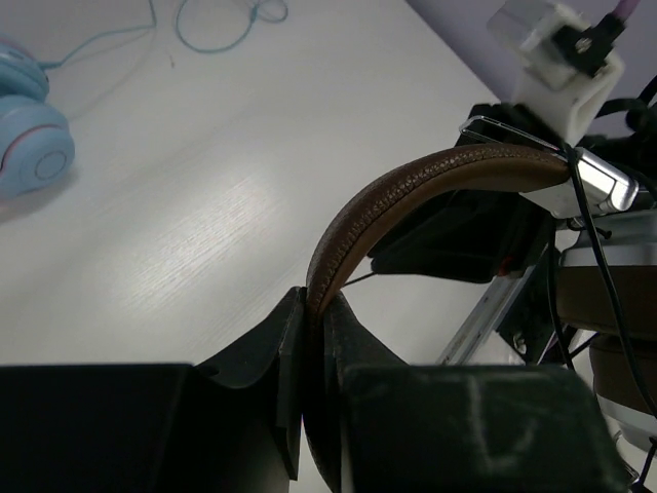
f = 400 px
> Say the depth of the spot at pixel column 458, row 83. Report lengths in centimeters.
about 70.0 centimeters
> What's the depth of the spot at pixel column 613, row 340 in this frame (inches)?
about 6.4 inches
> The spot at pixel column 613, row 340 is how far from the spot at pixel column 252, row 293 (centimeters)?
about 35.0 centimeters
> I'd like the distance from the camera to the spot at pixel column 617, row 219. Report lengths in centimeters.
about 15.6 centimeters
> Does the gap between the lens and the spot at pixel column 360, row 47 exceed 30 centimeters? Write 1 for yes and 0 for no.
1
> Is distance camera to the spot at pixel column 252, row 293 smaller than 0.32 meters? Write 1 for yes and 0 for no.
0
